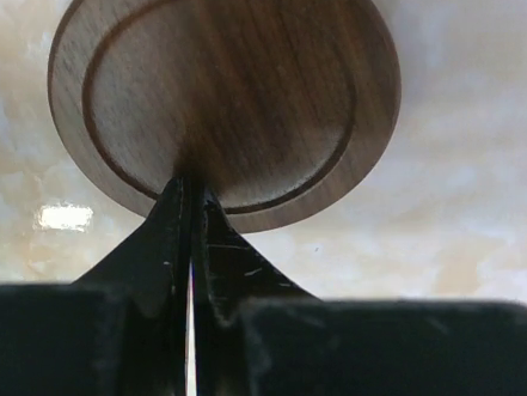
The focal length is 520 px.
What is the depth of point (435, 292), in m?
0.18
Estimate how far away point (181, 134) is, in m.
0.14
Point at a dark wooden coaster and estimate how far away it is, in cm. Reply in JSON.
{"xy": [224, 79], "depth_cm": 12.5}
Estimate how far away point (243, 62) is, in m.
0.12
